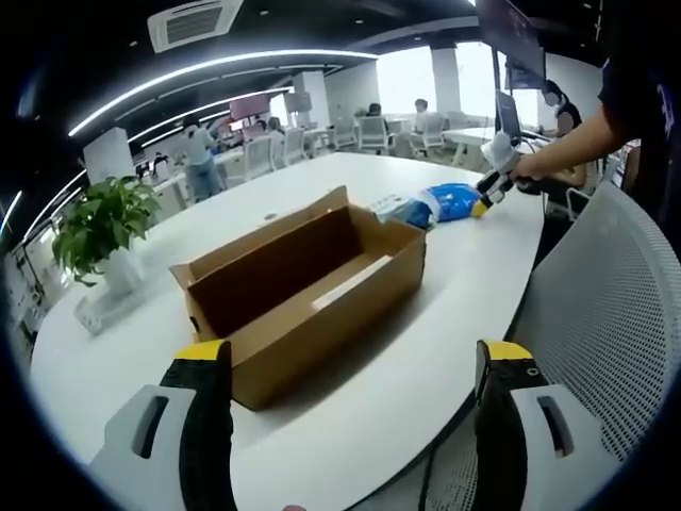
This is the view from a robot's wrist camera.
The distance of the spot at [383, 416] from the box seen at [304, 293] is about 215 mm.
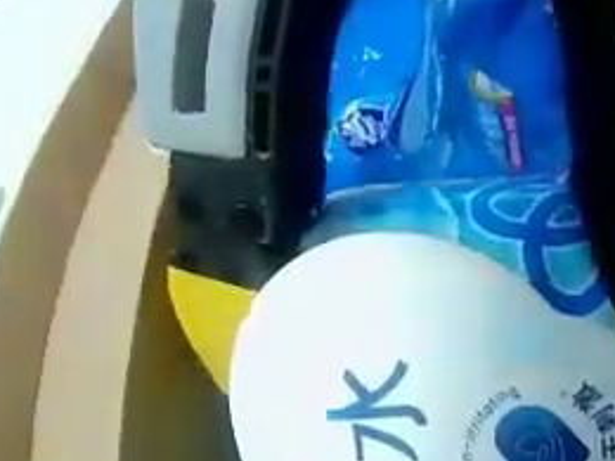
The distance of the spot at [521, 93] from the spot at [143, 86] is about 122 mm.
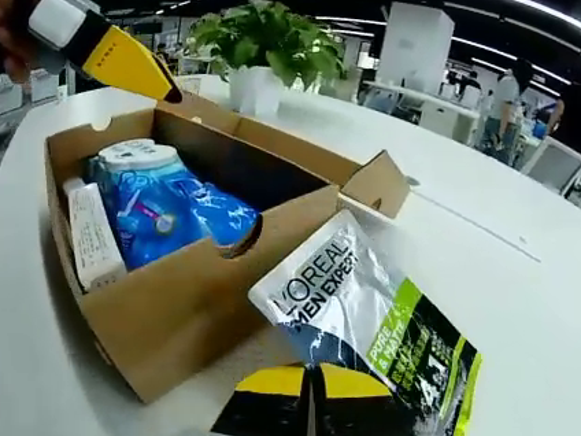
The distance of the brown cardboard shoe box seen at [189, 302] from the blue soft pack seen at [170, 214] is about 103 mm.
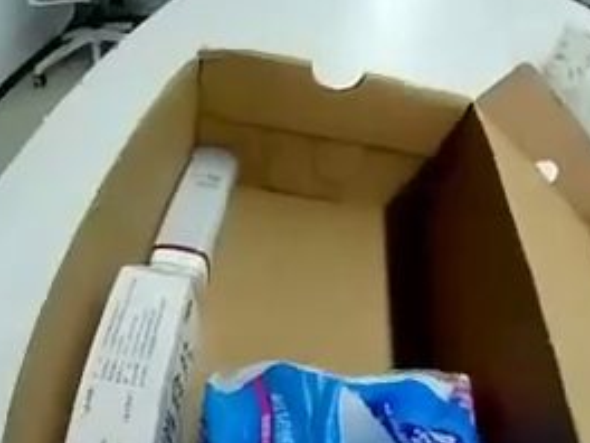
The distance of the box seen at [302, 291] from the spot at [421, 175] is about 99 mm.
